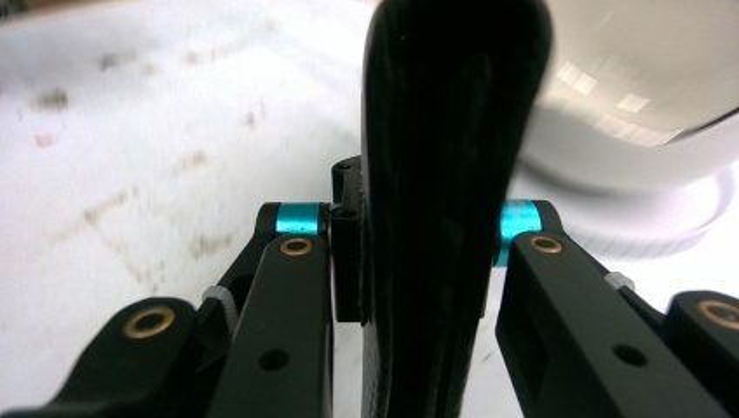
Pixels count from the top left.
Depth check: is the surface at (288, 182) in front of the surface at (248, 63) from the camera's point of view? yes
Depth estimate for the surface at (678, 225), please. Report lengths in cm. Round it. 20
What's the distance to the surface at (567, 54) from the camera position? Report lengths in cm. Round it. 24
